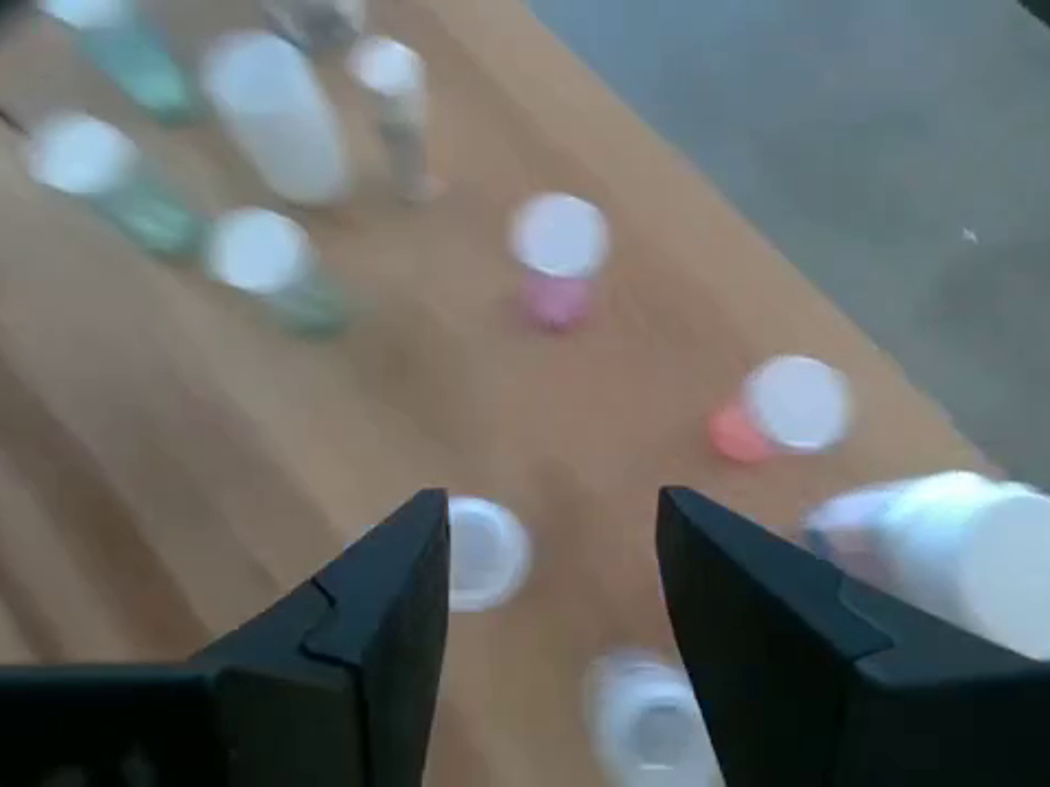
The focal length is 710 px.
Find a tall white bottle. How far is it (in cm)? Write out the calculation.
Location: (261, 86)
Opposite edges: (239, 141), (323, 93)
Size in the image = √((323 − 239)² + (141 − 93)²) = 97 px
Physical size ≈ 3.3 cm
Depth = focal length × physical size ÷ size in the image = 710 × 3.3 ÷ 97 = 24.2 cm
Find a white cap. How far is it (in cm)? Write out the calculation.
Location: (558, 221)
Opposite edges: (512, 235), (607, 235)
Size in the image = 607 − 512 = 95 px
Physical size ≈ 2.8 cm
Depth = focal length × physical size ÷ size in the image = 710 × 2.8 ÷ 95 = 20.9 cm
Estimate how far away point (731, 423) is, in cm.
24.8
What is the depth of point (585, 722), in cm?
24.1
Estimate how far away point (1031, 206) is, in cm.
129.7
